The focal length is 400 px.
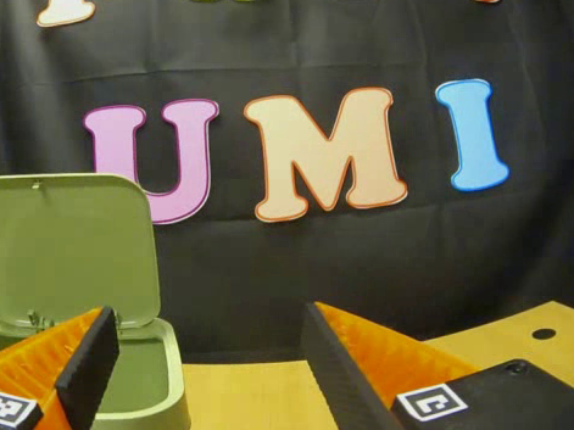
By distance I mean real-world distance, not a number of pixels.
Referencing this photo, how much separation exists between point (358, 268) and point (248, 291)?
9.56 inches

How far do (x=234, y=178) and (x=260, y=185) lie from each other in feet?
0.185

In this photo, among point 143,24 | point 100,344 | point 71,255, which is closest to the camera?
point 100,344

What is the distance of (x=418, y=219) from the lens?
826mm

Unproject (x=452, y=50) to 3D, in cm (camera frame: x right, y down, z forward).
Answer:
(42.2, -41.4, 79.4)

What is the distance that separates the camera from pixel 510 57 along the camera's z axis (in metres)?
0.795

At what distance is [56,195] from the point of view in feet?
1.002

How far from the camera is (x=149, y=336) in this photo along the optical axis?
1.172ft

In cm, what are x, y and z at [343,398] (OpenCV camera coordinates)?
(2.0, 6.6, 10.8)

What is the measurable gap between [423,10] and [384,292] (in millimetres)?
756

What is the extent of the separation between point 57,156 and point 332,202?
63.0cm

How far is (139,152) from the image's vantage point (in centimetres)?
77.4

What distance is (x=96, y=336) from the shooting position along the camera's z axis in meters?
0.122

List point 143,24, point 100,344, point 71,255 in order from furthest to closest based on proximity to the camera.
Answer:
point 143,24, point 71,255, point 100,344

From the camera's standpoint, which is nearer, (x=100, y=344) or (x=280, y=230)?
(x=100, y=344)

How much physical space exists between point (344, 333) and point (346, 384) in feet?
0.095

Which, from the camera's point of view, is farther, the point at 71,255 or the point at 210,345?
the point at 210,345

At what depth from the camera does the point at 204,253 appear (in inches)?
31.79

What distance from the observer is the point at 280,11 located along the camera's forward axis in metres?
0.771

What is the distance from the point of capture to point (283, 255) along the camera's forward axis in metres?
0.819

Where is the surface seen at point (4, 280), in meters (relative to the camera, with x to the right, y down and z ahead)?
(-0.273, 0.093, 0.309)

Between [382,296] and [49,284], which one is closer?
[49,284]

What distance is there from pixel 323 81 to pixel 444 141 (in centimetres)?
31.7
